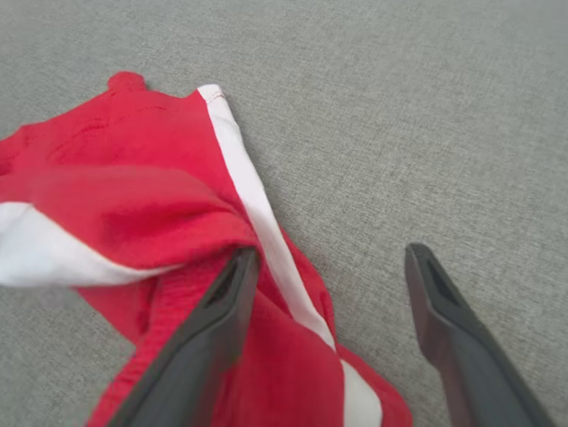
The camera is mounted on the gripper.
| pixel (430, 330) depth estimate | 0.08 m |
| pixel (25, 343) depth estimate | 0.20 m |
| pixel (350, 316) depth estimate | 0.15 m |
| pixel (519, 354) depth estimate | 0.12 m |
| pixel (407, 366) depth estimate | 0.13 m |
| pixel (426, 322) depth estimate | 0.08 m |
